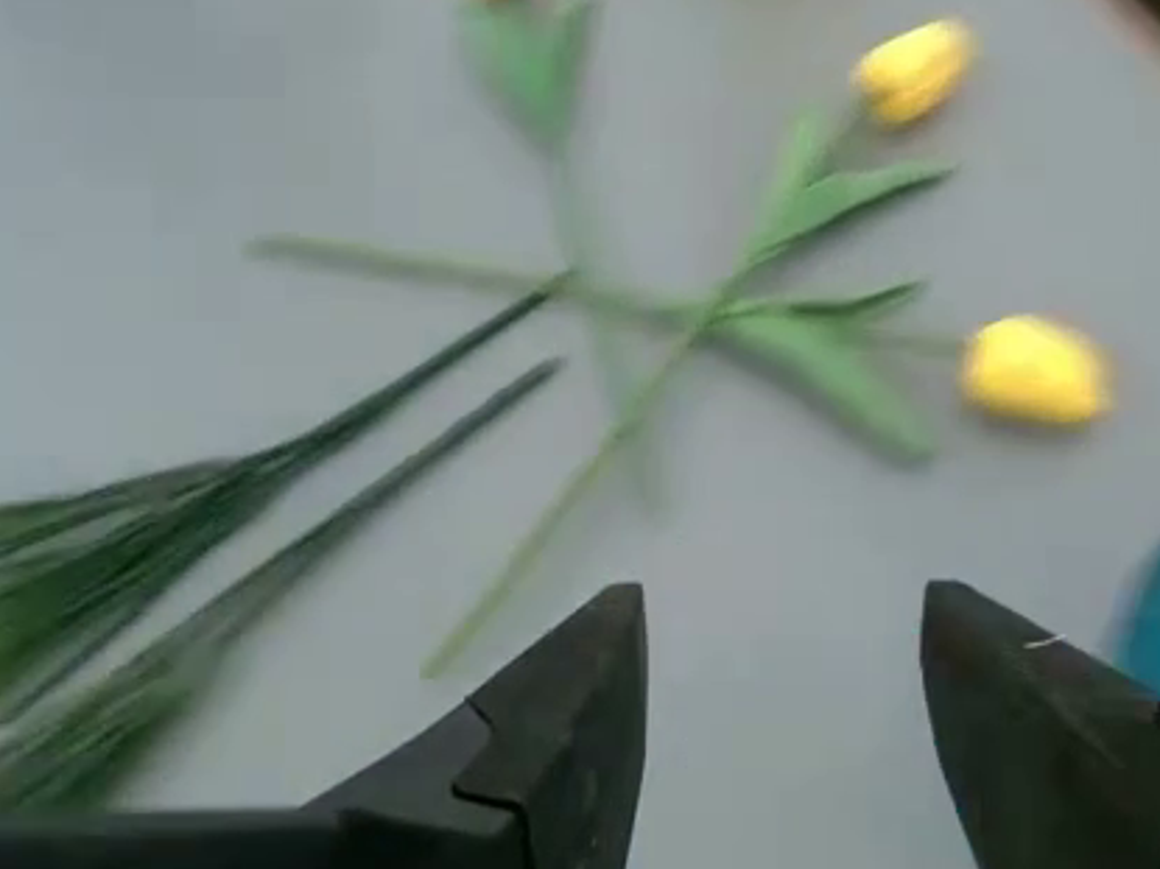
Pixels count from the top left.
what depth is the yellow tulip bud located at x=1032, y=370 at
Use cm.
30.6 centimetres
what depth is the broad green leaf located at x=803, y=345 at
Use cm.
32.9 centimetres
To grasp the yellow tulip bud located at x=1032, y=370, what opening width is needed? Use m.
0.049 metres
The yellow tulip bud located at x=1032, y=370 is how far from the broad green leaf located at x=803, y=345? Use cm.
7.9 centimetres
